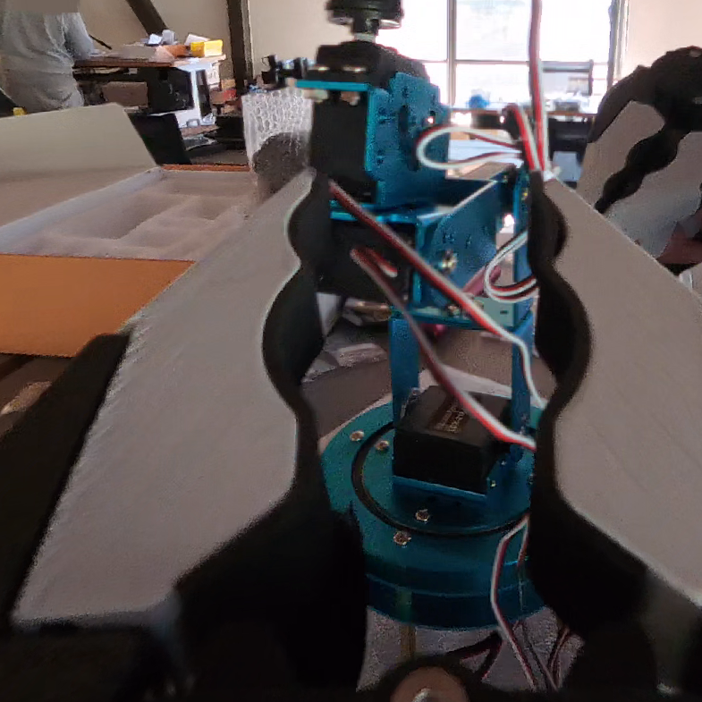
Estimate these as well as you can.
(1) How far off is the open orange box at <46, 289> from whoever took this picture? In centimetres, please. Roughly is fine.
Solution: approx. 59 cm
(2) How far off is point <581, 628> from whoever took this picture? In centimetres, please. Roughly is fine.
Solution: approx. 8 cm
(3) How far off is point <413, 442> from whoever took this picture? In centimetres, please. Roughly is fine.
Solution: approx. 30 cm
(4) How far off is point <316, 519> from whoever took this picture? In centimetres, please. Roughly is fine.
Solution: approx. 8 cm
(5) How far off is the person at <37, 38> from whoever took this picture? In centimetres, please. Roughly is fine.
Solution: approx. 421 cm
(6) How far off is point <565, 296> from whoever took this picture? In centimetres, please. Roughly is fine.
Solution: approx. 10 cm
